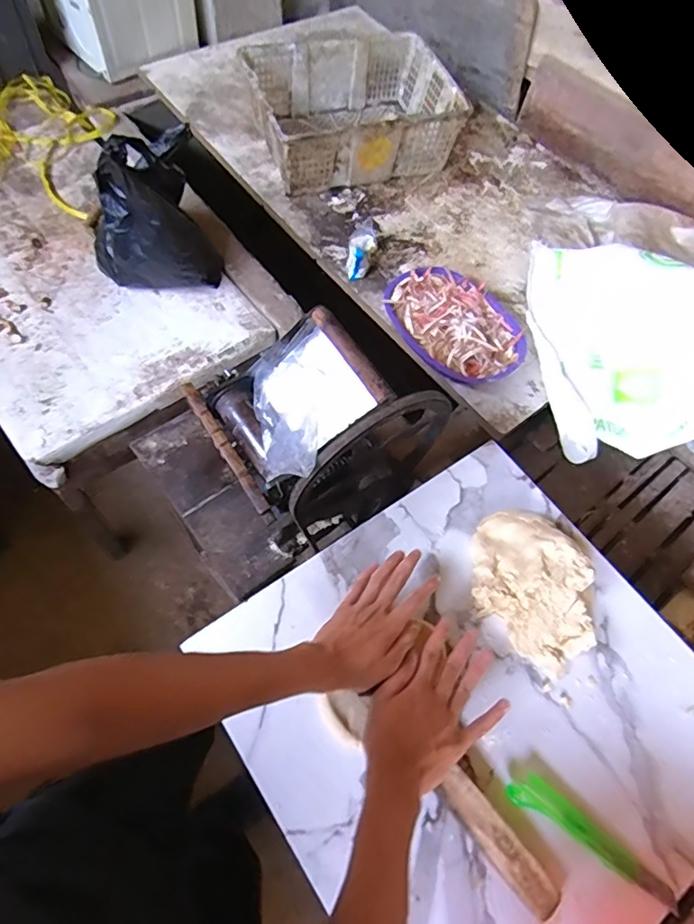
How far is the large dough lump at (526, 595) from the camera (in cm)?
64.7
